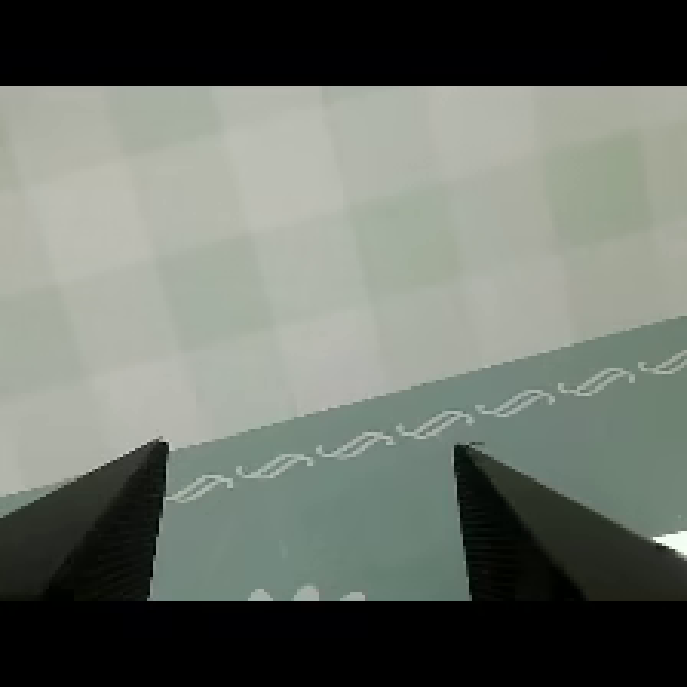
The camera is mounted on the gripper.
The surface at column 522, row 240 lies at roughly 29.1 cm from the camera.
The z-distance from the camera to the surface at column 19, row 105 is 27.1 cm.
From the viewpoint of this photo, the surface at column 611, row 243 is 29.4 cm away.
